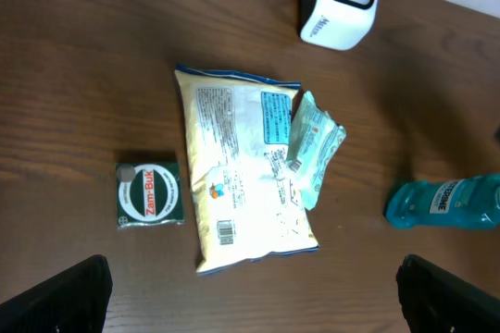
Is the green Zam-Buk box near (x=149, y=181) to your left, gripper-wise? True or false?
true
How far must the jaws travel forward to reach the level of the bottle near (x=469, y=203)? Roughly is fine.
194 mm
What's the approach distance from the fingertips to the green Zam-Buk box? Roughly is fine.
187 mm
